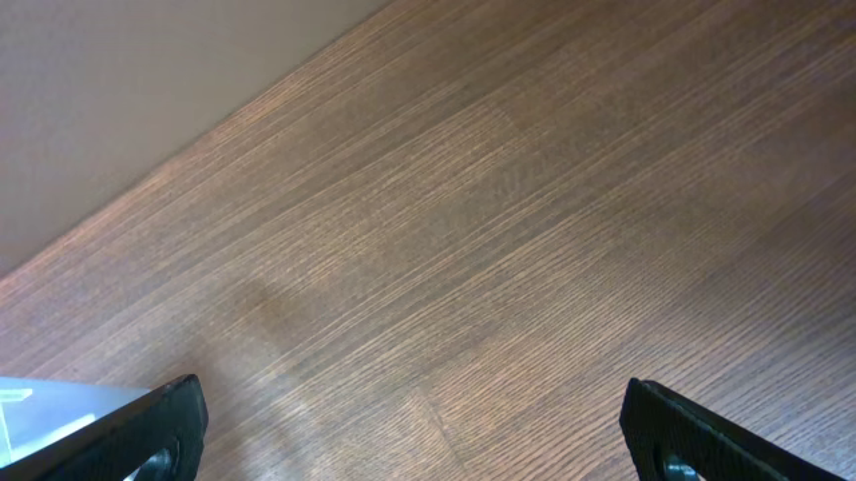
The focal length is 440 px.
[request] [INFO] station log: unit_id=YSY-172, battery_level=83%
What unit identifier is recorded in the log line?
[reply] YSY-172
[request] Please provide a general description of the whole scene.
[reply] The photo shows a brown, wood-grained surface with fine lines running diagonally, bordered by a plain grey area in the upper left. Two black gripper fingers enter from the bottom edge on the left and right. A pale blue, shiny object is partly visible in the lower left corner.
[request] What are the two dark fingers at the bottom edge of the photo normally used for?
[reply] They are normally used for grasping and holding objects.
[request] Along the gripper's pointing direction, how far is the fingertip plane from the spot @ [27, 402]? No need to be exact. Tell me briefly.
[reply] 177 mm from the fingertips.
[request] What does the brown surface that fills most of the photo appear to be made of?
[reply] Wood or a wood-effect material
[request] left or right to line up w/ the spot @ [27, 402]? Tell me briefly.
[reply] Left, that's it.
